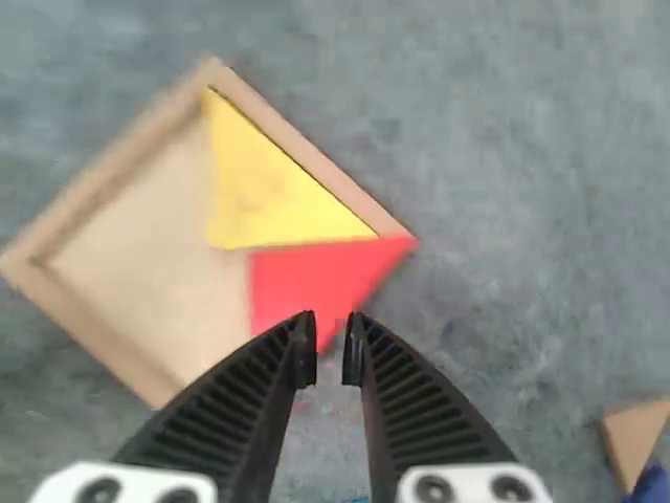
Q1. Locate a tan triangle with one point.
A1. x=633, y=441

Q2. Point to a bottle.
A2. I can't see the bottle here.

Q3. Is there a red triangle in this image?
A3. yes

